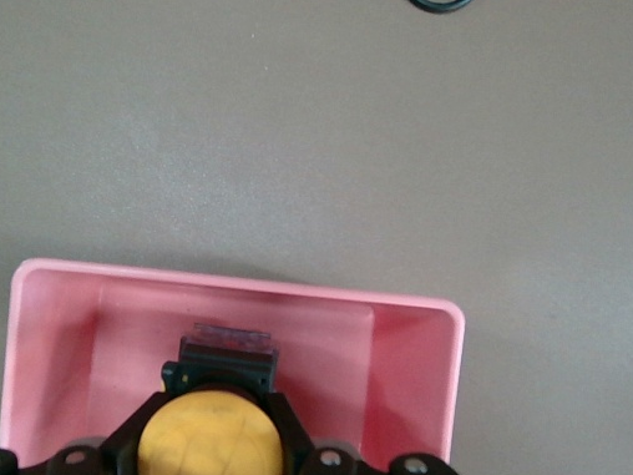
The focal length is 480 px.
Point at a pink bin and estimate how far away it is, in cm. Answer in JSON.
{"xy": [370, 360], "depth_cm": 22.0}
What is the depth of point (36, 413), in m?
0.165
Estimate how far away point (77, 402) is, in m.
0.201
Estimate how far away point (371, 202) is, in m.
0.224
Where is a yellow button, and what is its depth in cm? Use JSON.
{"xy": [209, 459], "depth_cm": 12.3}
